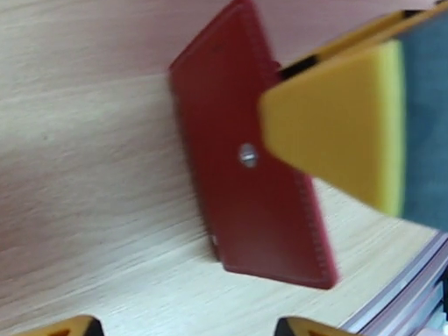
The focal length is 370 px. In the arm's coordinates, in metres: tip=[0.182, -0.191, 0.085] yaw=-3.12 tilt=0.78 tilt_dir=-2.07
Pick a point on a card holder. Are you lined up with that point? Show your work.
Card holder: at (251, 159)
Where the gripper would land if it went straight down: (109, 284)
Error right in the picture ≈ 0.036 m
Error up in the picture ≈ 0.053 m
Picture right, in the arm's axes = (cos(yaw), sin(yaw)) = (cos(-3.12), sin(-3.12)) = (-1.000, -0.022)
Picture up, in the arm's axes = (-sin(yaw), cos(yaw)) = (0.022, -1.000)
Move = error right * picture right + error up * picture up = 0.036 * (-1.000, -0.022) + 0.053 * (0.022, -1.000) = (-0.035, -0.054) m
New position = tip + move = (0.182, -0.191) + (-0.035, -0.054) = (0.147, -0.245) m
Distance to move = sqrt((-0.035)^2 + (-0.054)^2) = 0.064 m
Lined up (within 0.02 m)? 0.064 >= 0.02, so no
